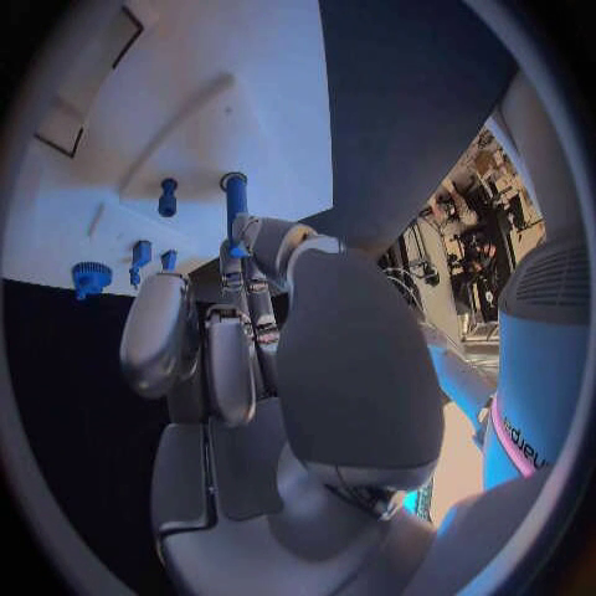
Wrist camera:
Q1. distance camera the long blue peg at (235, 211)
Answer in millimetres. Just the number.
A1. 110

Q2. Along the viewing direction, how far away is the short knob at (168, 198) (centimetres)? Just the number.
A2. 9.0

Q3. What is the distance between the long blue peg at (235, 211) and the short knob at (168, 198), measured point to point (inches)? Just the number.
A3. 2.0

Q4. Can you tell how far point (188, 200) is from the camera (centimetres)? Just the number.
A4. 11.7

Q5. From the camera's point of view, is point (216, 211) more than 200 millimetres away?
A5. no

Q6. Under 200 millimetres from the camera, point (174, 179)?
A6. yes

